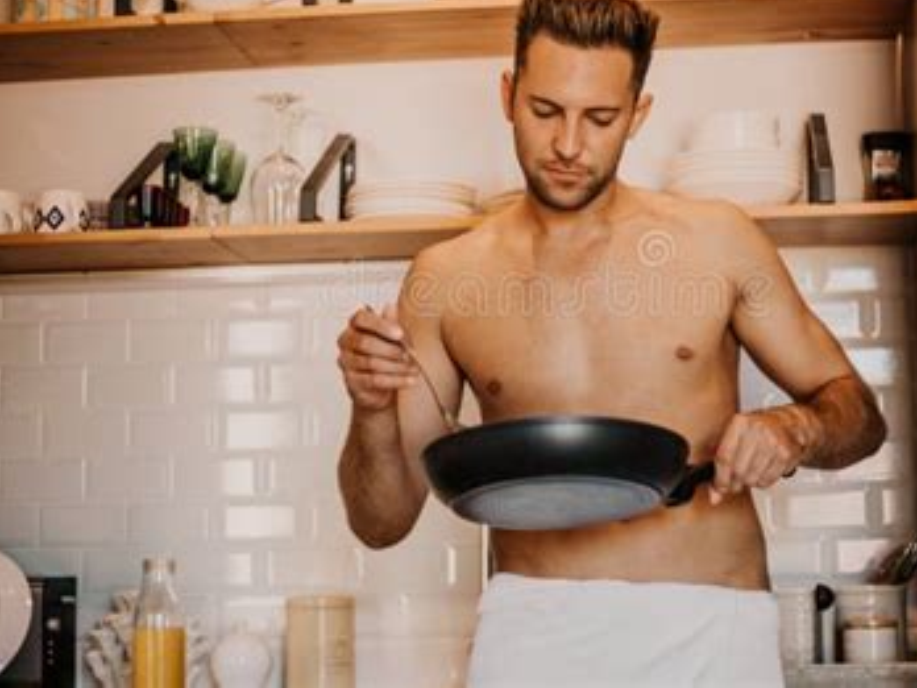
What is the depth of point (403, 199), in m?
2.664
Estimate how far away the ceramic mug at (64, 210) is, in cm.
281.1
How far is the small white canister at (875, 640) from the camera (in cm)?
254.7
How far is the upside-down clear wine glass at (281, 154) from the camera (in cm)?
277.9
